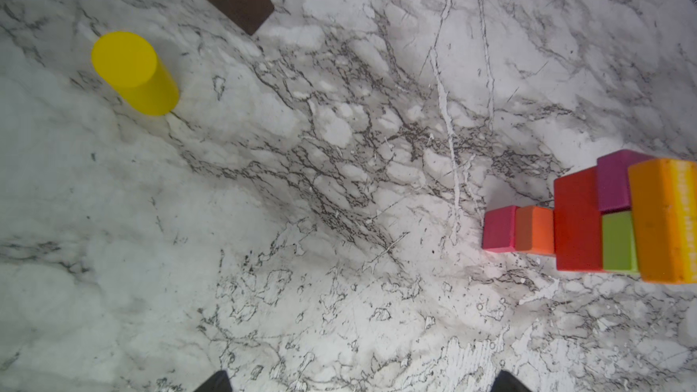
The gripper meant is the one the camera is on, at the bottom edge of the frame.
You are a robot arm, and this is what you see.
The distance from the fingertips to the magenta cube at (613, 193) is 17 centimeters.
The distance from the fingertips to the yellow cylinder is 19 centimeters.
The distance from the fingertips to the brown block at (247, 7) is 23 centimeters.
